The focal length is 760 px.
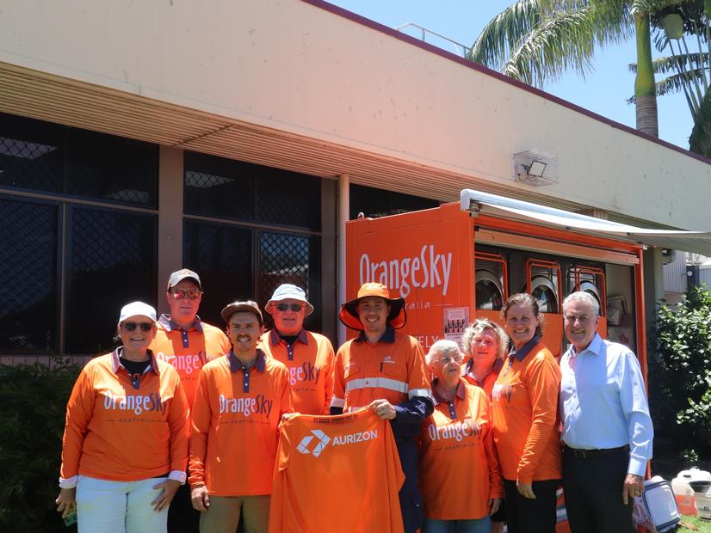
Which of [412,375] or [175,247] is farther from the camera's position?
[175,247]

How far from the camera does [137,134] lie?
6.69 m

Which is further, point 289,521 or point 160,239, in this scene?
point 160,239

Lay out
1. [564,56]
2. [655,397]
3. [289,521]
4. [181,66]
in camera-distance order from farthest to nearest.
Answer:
[564,56] > [655,397] > [181,66] > [289,521]

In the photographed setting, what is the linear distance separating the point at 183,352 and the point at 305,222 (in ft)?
12.6

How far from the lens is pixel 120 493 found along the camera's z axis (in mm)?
3774

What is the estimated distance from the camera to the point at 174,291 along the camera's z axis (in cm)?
459

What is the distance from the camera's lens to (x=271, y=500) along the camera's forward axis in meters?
3.89

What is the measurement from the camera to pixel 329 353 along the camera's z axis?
456cm

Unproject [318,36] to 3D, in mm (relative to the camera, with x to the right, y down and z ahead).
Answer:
(-342, -2150, 7178)

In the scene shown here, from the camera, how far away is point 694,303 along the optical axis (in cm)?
1117

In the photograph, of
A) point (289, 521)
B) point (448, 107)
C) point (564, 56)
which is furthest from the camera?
point (564, 56)

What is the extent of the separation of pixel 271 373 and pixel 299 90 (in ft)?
11.7

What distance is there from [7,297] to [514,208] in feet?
13.2

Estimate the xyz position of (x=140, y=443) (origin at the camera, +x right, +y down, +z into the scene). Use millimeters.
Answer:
(-1077, 887, 3788)

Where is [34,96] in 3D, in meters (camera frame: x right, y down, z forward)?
(-2.44, -1.29, 5.81)

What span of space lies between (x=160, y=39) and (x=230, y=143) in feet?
4.06

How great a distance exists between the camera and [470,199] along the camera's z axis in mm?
5396

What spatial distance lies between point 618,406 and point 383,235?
266 cm

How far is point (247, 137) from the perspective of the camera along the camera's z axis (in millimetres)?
6895

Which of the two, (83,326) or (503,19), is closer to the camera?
(83,326)

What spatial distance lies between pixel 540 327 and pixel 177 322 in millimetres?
2227

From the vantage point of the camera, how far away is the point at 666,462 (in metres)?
10.1
